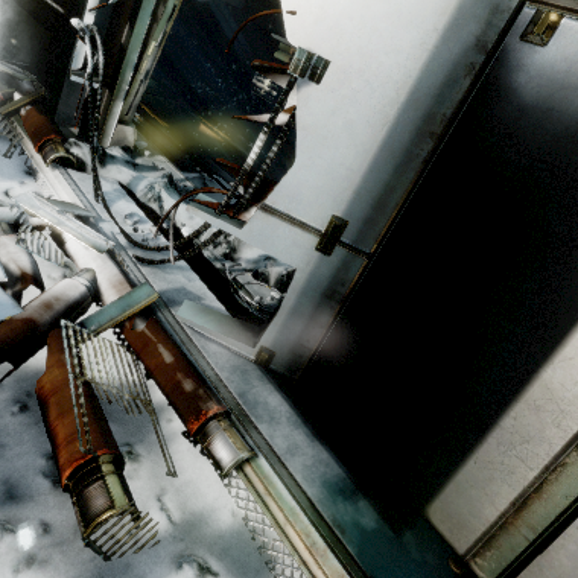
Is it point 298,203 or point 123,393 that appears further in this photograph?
point 298,203

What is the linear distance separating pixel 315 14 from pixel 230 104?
1128 cm

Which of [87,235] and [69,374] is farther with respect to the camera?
[87,235]

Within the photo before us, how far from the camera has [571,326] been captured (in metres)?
2.61

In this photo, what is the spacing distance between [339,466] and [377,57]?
2.42 metres

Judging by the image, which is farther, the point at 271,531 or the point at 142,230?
the point at 142,230

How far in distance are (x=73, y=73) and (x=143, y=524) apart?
14.4 ft

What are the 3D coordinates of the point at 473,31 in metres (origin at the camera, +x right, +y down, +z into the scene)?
(0.96, -1.38, 2.56)

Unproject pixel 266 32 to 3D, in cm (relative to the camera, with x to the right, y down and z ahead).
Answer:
(-74, -830, 1475)

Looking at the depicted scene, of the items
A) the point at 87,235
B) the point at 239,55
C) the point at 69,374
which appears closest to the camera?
the point at 69,374

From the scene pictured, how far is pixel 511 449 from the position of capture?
2839 millimetres

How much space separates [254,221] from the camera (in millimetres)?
3133

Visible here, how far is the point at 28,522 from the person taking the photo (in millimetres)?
2112

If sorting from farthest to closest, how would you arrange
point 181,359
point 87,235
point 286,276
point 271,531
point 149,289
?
point 286,276 > point 87,235 > point 149,289 > point 181,359 > point 271,531

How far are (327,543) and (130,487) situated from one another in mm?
1041

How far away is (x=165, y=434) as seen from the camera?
3049mm

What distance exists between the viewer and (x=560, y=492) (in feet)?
8.91

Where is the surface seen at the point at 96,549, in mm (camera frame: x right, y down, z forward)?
(-826, 1080, 2128)

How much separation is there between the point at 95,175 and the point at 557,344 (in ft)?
13.1

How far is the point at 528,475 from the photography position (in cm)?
280

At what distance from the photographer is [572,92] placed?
97.8 inches

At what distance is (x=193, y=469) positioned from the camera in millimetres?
2920

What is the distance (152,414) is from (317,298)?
129 cm
